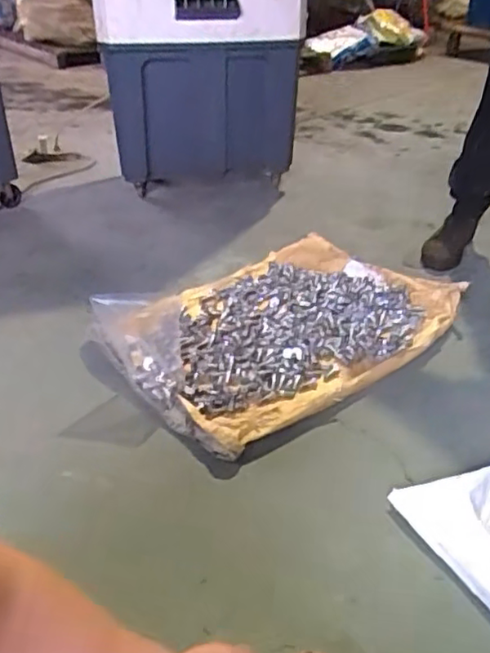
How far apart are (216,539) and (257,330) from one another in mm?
539

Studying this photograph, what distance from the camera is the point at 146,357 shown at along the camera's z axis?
1.220 metres

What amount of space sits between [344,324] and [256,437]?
456 millimetres

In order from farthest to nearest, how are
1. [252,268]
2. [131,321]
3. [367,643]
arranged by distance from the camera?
[252,268] → [131,321] → [367,643]

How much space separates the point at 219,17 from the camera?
5.924 feet

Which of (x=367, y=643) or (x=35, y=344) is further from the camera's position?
(x=35, y=344)

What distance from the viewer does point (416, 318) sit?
4.619 feet

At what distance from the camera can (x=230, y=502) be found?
96.0cm

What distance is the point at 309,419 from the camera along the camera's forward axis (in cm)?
110.9

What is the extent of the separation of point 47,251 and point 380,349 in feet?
3.166

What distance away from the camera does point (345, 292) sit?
1.534 m

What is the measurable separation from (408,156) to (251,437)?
6.262 ft

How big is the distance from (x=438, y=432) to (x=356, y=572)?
0.333 metres

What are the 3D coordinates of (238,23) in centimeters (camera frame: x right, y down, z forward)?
(-1.9, -87.3, 182.6)

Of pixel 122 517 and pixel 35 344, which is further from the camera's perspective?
pixel 35 344

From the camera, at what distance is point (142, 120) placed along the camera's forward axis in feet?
6.777

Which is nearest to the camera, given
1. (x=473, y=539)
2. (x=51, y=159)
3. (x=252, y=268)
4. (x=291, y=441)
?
(x=473, y=539)

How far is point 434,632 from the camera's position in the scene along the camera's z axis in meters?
0.784

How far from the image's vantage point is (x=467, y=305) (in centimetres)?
147.7

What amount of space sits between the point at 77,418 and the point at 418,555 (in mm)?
653

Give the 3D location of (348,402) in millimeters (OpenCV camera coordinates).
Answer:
(190, 141, 1144)

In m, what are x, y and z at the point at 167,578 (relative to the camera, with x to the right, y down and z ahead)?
(-0.106, 0.348, 0.858)

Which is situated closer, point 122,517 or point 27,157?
point 122,517
